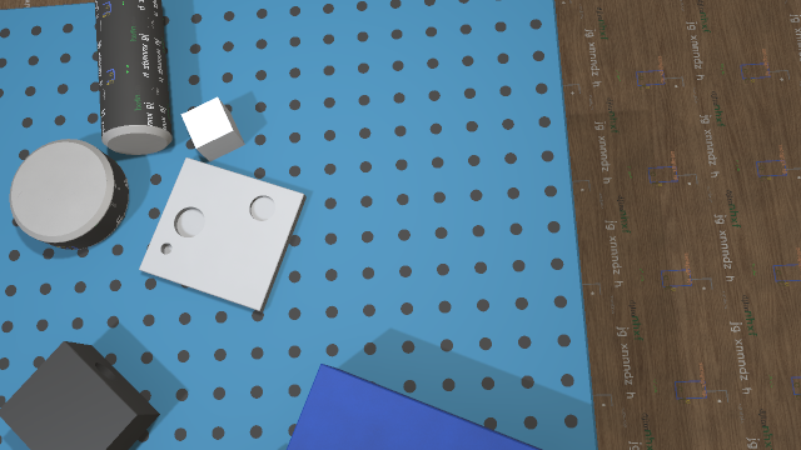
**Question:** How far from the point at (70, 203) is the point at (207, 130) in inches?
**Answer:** 4.7

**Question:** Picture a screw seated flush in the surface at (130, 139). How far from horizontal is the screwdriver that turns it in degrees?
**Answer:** 1

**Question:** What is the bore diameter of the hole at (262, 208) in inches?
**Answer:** 0.8

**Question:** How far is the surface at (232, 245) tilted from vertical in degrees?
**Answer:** 90

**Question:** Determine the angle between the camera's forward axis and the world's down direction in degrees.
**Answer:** 15

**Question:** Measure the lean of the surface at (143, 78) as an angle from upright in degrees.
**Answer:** 51

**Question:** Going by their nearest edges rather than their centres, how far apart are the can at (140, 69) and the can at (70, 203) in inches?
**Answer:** 0.2

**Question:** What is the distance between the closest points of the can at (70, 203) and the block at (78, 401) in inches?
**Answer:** 3.1

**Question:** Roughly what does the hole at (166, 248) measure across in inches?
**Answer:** 0.4

